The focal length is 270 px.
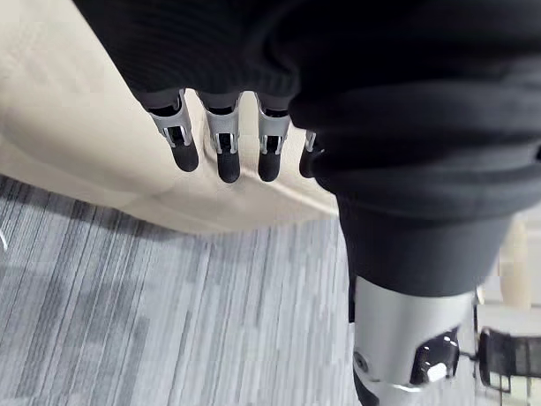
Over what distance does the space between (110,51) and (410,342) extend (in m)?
0.115

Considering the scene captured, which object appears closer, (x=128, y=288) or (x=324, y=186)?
(x=324, y=186)

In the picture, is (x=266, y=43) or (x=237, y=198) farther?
(x=237, y=198)

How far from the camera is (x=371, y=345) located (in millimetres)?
76

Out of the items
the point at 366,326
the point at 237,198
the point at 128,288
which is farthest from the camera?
the point at 128,288

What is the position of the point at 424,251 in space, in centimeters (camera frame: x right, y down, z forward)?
(3.6, 1.1, 6.1)

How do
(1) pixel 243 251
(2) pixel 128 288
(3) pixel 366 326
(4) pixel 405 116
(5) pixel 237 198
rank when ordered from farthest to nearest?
(1) pixel 243 251 → (2) pixel 128 288 → (5) pixel 237 198 → (3) pixel 366 326 → (4) pixel 405 116

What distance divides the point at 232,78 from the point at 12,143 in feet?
1.288

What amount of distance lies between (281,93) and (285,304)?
94.9 cm

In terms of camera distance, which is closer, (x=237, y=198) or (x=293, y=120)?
(x=293, y=120)

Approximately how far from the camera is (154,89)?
0.095 m

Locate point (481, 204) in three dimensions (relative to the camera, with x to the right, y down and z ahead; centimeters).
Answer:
(4.3, 0.0, 5.3)

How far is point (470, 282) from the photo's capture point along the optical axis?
0.062 metres

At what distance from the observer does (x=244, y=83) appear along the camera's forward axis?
7.8cm

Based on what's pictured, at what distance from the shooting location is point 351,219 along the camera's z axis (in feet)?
0.223

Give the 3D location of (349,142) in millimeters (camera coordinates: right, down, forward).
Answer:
(17, -13, 57)

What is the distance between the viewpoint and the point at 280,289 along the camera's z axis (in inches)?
36.79

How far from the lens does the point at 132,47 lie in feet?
0.240

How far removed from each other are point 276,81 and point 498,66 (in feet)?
0.153

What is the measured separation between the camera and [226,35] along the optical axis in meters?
0.061

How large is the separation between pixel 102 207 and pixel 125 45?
64.9 cm

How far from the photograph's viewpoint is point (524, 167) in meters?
0.052

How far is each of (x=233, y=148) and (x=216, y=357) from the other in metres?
0.794
